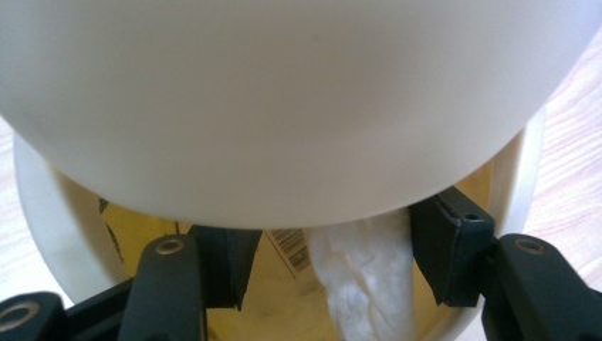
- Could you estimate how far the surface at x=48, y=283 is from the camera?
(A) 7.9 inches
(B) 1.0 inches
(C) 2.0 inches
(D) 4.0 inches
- (A)
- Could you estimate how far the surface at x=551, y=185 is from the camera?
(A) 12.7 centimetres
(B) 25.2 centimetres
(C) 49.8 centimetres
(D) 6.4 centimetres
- (B)
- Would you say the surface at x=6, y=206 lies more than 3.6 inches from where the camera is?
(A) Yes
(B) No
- (A)
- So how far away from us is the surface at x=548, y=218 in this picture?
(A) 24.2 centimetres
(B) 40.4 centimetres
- (A)
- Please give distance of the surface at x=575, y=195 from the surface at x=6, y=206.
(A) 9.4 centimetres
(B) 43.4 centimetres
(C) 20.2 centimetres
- (B)
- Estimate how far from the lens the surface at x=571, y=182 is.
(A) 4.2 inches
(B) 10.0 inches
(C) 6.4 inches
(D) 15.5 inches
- (B)
